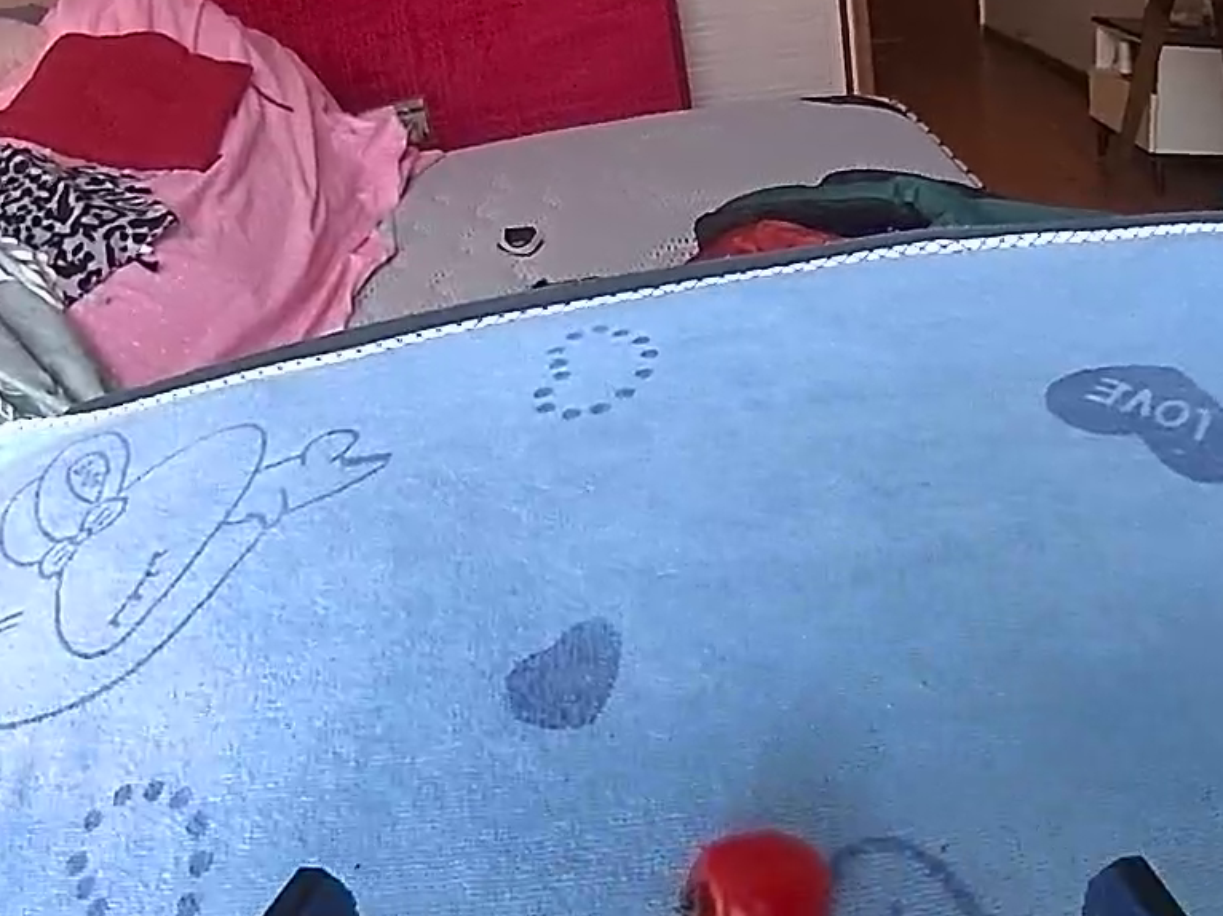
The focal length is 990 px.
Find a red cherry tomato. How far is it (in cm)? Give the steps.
Position in the image: (759, 899)
Edges: (682, 899), (832, 899)
Size in the image = 832 - 682 = 150 px
Actual size ≈ 3.0 cm
Depth = focal length * actual size / size in the image = 990 * 3.0 / 150 = 19.8 cm
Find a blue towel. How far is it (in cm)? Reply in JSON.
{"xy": [891, 540], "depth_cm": 28.6}
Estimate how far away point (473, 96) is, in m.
2.620
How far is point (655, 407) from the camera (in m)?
0.355
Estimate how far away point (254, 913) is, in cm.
20.9
